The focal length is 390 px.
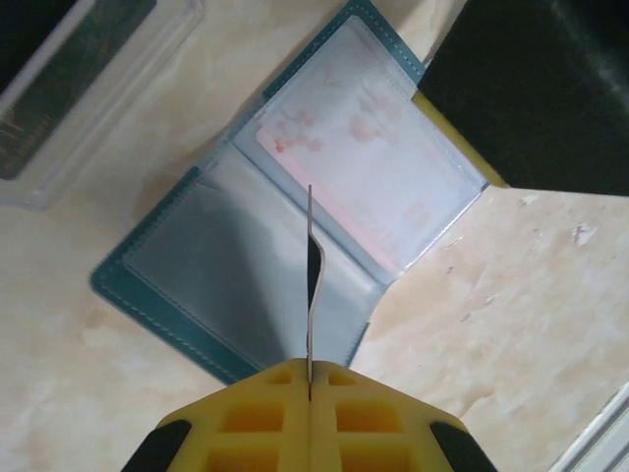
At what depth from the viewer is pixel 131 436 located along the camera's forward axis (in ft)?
0.600

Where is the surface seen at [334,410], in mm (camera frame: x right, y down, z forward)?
(5, 30, 68)

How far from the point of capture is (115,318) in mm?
169

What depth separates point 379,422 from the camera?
0.071 metres

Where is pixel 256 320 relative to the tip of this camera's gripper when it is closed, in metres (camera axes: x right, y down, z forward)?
(-0.021, -0.003, 0.055)

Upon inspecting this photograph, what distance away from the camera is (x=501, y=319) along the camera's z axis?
0.209 metres

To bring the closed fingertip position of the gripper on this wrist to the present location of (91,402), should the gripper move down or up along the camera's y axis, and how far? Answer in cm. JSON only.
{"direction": "down", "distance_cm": 4.1}

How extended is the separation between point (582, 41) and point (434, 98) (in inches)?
1.23

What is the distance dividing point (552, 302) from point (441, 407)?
0.085 m

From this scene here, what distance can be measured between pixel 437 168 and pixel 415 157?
0.48 inches

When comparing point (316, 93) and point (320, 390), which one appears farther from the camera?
point (316, 93)

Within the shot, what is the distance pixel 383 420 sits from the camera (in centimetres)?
7.1

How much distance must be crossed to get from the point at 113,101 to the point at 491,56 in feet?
0.448

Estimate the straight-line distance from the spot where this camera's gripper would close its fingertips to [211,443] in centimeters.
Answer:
3.9

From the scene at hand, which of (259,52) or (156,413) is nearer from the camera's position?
(259,52)

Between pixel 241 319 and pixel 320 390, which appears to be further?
pixel 241 319

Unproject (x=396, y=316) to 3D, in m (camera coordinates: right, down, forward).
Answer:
(0.045, 0.039, 0.197)

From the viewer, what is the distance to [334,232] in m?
0.168

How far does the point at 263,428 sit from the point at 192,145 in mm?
121

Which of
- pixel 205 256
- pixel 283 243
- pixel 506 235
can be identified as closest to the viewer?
pixel 205 256

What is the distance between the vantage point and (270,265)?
0.525ft

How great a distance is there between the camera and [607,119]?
0.068 m

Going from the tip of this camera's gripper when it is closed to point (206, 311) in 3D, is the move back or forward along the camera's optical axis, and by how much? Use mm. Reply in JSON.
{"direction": "forward", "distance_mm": 44}

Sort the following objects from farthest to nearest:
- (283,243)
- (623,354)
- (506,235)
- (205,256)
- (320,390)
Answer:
(623,354) → (506,235) → (283,243) → (205,256) → (320,390)

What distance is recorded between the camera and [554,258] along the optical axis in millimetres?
208

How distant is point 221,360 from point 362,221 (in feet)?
0.265

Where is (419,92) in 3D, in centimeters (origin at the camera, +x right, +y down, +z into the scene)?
(2.6, -3.4, 8.9)
